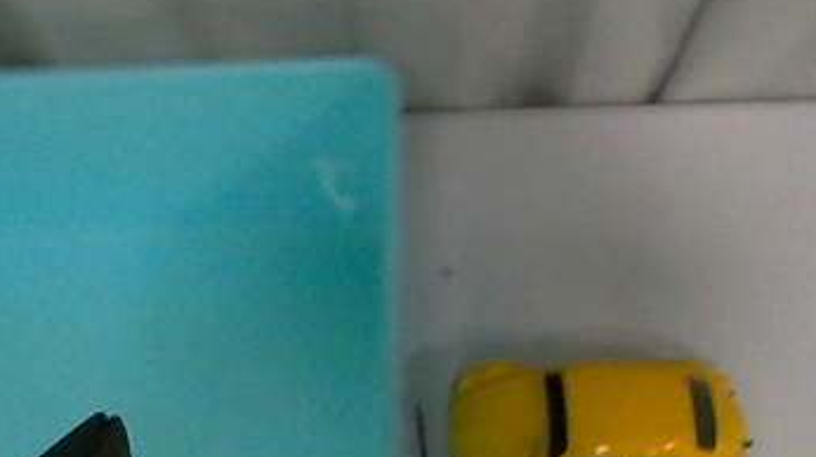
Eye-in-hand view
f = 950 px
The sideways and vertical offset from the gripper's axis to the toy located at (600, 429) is 5 cm right and 14 cm down.
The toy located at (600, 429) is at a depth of 31 cm.
